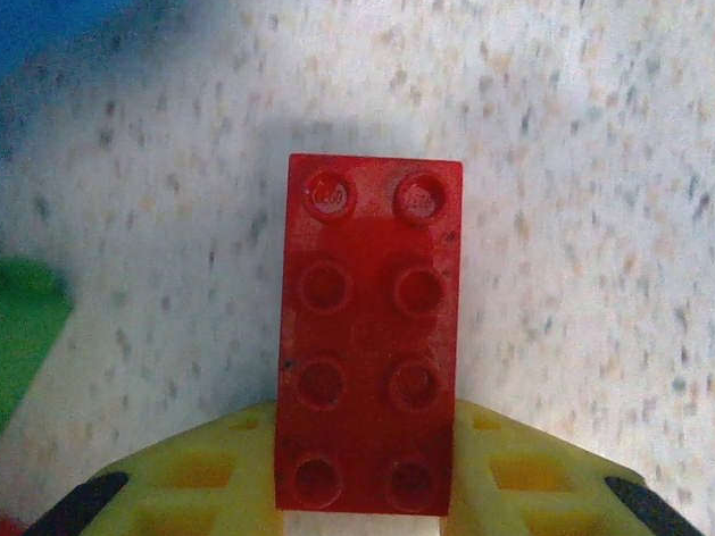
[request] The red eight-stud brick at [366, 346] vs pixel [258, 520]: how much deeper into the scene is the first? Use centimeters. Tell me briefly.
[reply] 2.1 cm.
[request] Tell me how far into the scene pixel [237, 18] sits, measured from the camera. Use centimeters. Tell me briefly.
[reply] About 9.7 cm.
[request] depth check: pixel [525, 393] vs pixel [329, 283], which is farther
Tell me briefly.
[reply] That's pixel [525, 393].
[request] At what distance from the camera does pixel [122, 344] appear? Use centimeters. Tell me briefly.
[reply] Looks like 9.5 cm.
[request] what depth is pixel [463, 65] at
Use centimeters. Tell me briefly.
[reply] About 10.0 cm.
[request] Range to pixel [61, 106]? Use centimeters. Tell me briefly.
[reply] Approximately 9.5 cm.
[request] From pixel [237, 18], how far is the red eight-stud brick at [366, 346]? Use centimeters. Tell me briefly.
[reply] Approximately 7.8 cm.
